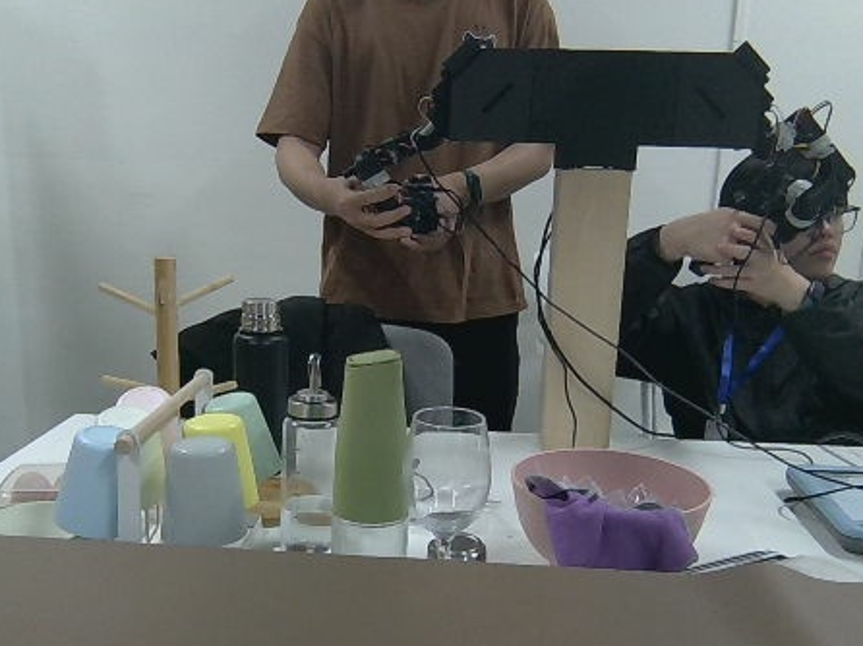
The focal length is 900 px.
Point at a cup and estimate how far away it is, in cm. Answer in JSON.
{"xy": [206, 511], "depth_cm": 76.1}
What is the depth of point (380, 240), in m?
1.656
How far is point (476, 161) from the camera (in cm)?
161.0
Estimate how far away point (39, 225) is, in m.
2.563
